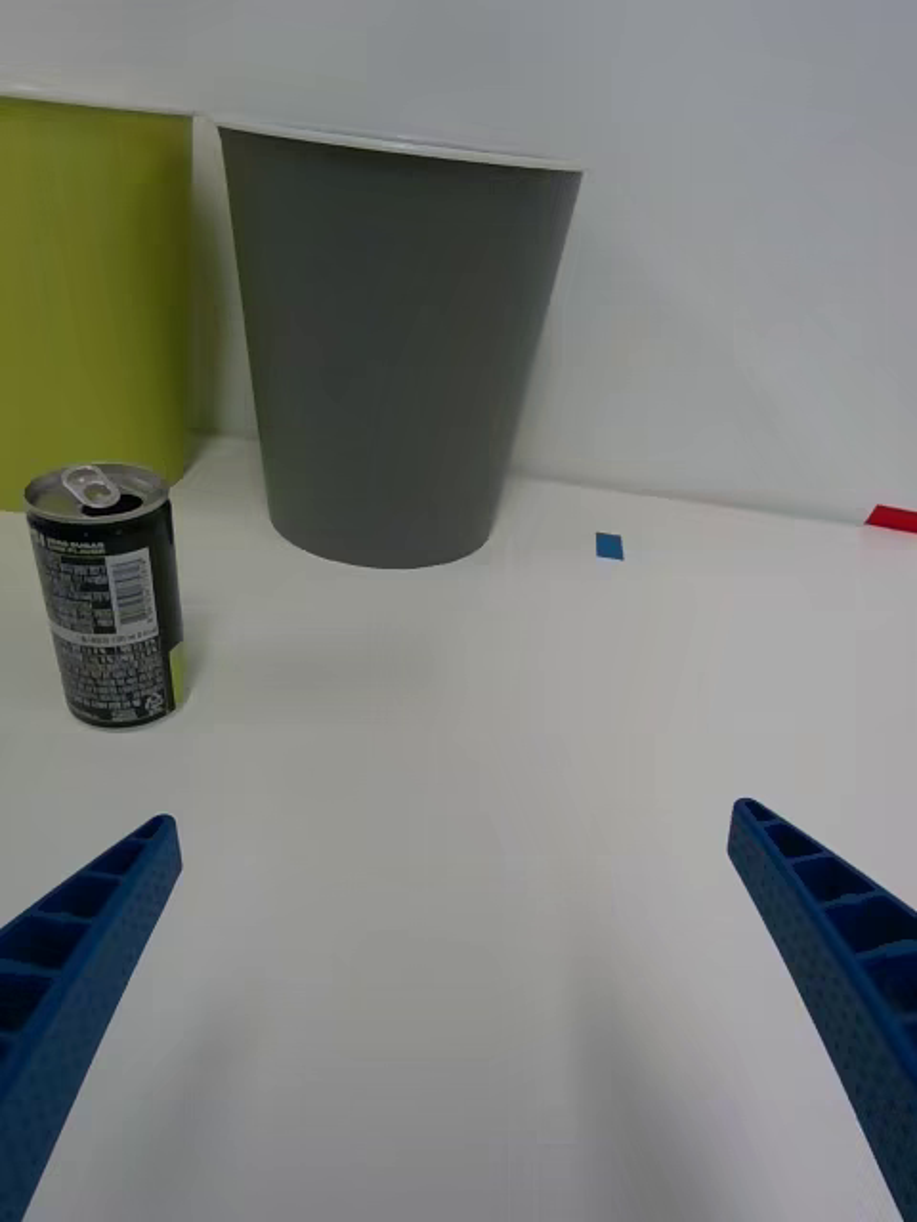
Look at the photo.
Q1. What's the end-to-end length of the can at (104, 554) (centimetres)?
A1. Roughly 11.0 cm.

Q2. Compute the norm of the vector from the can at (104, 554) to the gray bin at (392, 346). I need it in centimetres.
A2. Roughly 18.7 cm.

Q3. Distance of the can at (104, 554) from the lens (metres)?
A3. Roughly 0.276 m.

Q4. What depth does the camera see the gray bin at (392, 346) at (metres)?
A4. Roughly 0.385 m.

